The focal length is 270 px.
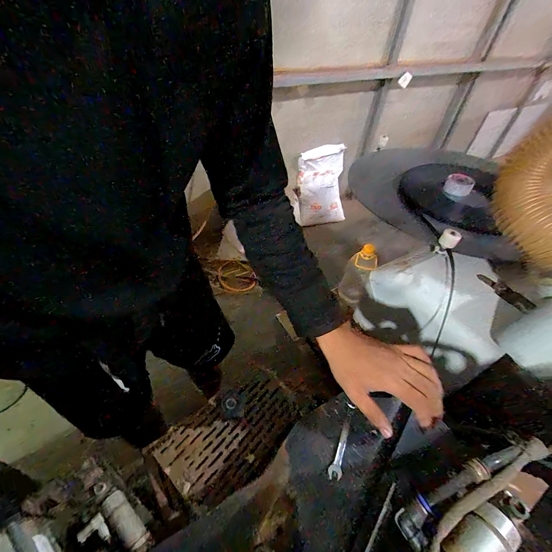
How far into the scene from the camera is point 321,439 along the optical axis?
1.328ft

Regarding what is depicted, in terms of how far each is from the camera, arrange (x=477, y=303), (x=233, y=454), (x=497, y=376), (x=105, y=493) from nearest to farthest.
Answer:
(x=105, y=493) < (x=233, y=454) < (x=497, y=376) < (x=477, y=303)

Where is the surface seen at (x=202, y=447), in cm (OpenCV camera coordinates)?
(-11.7, 27.2, 43.7)

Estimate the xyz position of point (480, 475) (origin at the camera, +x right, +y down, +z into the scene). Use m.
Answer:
(0.183, 0.178, 0.246)

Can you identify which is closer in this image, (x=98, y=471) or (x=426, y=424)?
(x=426, y=424)

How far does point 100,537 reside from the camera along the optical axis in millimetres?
337

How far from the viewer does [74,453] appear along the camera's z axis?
376 millimetres

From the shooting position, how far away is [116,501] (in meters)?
0.358

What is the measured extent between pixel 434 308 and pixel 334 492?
48.7 cm

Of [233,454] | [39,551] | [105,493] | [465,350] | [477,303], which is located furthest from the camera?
[477,303]

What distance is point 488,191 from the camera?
0.854 m

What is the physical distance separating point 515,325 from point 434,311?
0.201 m

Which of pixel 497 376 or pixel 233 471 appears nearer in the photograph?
pixel 233 471

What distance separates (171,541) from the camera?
344 mm

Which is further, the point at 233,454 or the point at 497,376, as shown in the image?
the point at 497,376

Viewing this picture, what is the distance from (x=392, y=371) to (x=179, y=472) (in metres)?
0.344

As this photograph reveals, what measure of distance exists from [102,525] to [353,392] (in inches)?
14.19

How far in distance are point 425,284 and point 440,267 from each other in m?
0.095

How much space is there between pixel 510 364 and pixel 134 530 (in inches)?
26.02

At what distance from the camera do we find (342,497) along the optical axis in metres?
0.355

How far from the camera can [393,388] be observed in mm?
360

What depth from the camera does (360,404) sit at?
37.8 cm

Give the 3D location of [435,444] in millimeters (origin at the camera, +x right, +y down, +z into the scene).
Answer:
(195, 206, 335)
